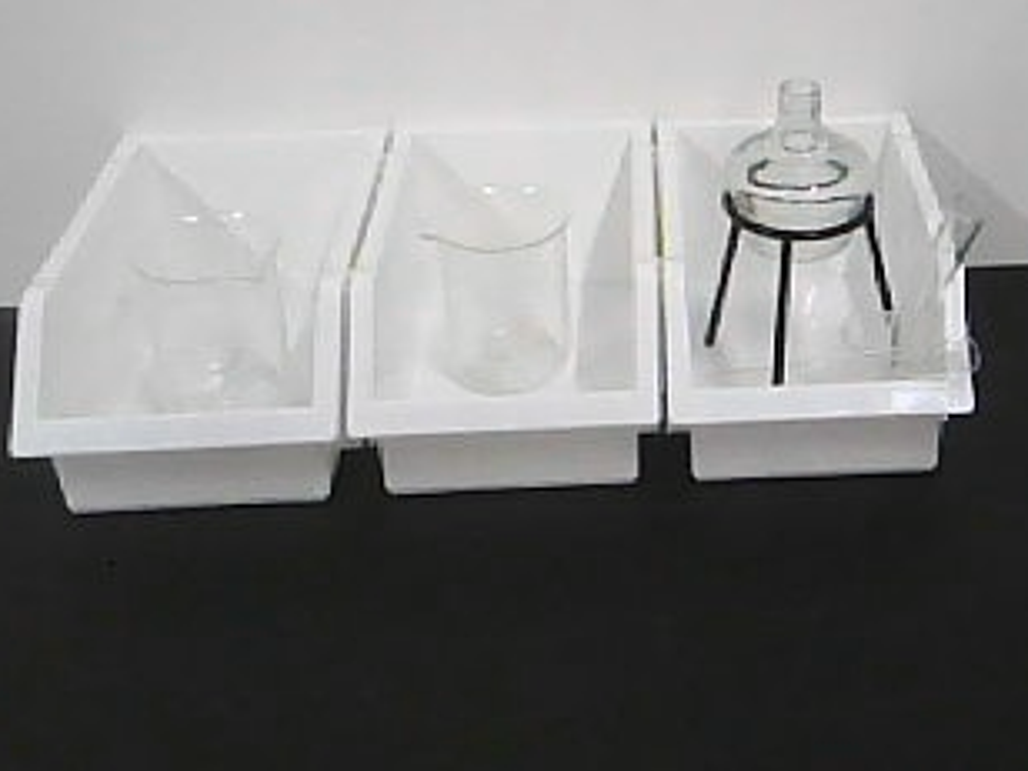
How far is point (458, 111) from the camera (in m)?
0.99
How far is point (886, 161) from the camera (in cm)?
100.2
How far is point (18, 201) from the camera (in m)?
1.00
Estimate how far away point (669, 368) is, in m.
0.83
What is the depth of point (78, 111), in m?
0.98
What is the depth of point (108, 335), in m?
0.88
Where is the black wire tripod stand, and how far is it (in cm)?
(786, 238), 86.6 cm
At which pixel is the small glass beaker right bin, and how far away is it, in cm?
(929, 292), 84.1 cm
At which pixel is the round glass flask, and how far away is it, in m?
(792, 191), 0.873 m
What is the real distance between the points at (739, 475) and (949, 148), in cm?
27.6
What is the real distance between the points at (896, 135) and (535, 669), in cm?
40.3
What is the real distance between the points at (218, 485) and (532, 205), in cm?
25.7
